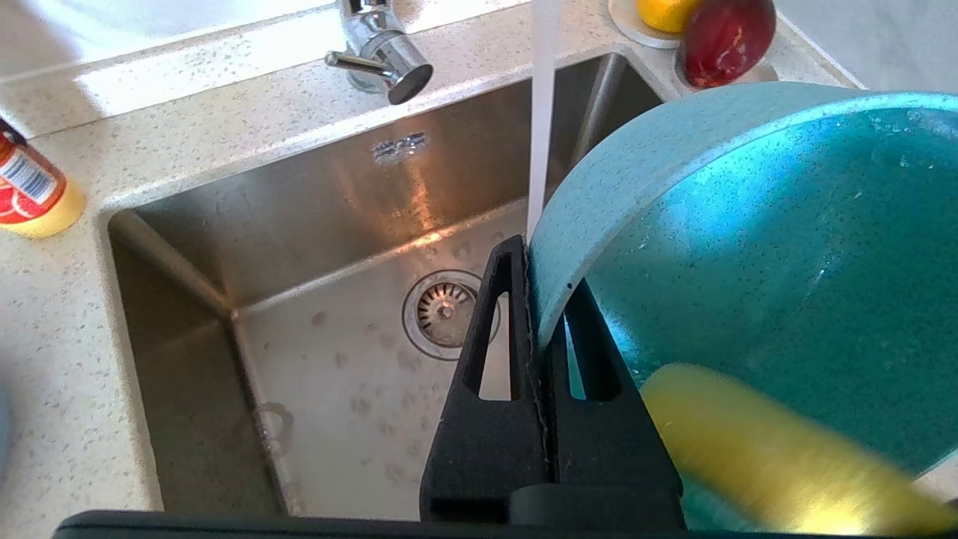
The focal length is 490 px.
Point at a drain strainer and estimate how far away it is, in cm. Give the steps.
Position in the image: (440, 300)
Endpoints: (424, 352), (450, 270)
Size in the image = √((450 - 424)² + (352 - 270)²) = 86 px
True size ≈ 10.7 cm
Depth = focal length × true size / size in the image = 490 × 10.7 / 86 = 61.0 cm
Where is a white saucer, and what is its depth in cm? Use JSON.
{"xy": [640, 32], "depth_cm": 53.4}
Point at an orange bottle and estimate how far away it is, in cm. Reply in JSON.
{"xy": [41, 199], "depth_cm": 33.6}
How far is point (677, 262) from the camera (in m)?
0.165
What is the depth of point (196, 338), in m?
0.436
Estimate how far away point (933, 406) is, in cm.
13.1
